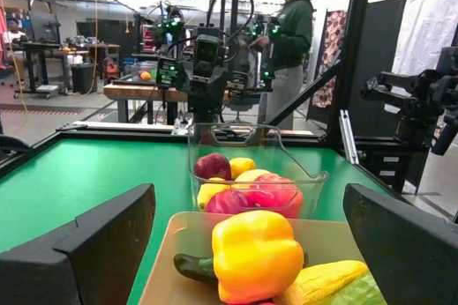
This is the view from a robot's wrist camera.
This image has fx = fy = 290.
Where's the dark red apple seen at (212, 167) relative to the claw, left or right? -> left
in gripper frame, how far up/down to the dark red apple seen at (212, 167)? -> down 136 millimetres
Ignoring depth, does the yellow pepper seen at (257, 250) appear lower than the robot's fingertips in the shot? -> yes
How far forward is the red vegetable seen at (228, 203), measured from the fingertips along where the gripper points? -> 224 millimetres
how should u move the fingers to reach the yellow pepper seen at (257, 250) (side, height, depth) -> right 15 millimetres, then down 106 millimetres, then forward 99 millimetres
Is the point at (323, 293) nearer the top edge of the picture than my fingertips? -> no
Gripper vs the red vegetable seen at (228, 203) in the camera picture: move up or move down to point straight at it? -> down
